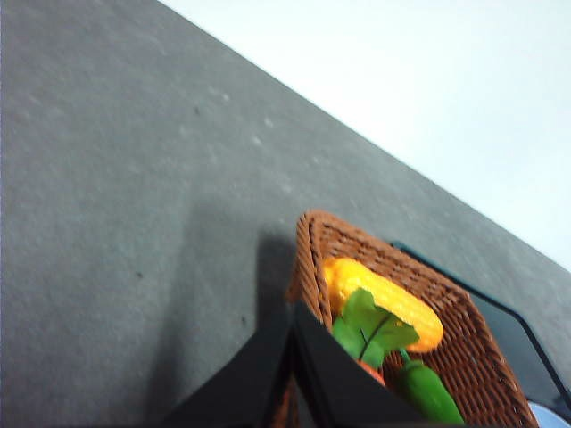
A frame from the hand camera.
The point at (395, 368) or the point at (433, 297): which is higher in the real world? the point at (433, 297)
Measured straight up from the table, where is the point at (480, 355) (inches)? approximately 2.1 inches
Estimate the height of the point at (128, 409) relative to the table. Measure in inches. approximately 0.0 inches
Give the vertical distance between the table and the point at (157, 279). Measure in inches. approximately 0.0 inches
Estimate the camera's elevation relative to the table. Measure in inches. approximately 7.9 inches
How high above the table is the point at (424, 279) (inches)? approximately 2.2 inches
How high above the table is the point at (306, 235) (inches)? approximately 2.5 inches
